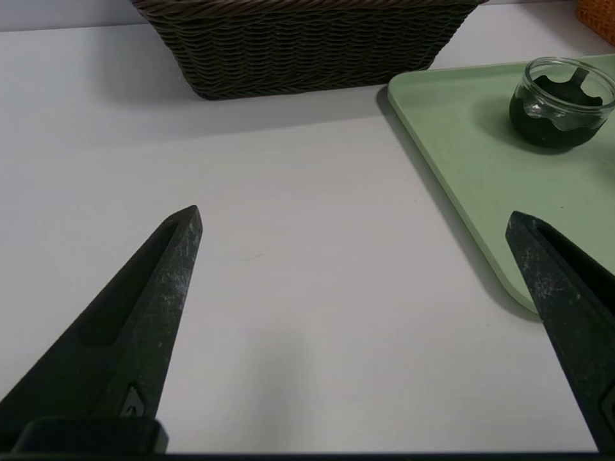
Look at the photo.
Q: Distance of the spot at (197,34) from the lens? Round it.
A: It's roughly 30cm from the lens.
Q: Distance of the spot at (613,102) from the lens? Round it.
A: It's roughly 31cm from the lens.
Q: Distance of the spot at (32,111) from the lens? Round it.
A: It's roughly 36cm from the lens.
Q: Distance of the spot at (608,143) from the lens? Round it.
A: It's roughly 36cm from the lens.
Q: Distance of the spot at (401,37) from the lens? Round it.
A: It's roughly 35cm from the lens.
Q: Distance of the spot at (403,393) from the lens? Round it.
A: It's roughly 22cm from the lens.
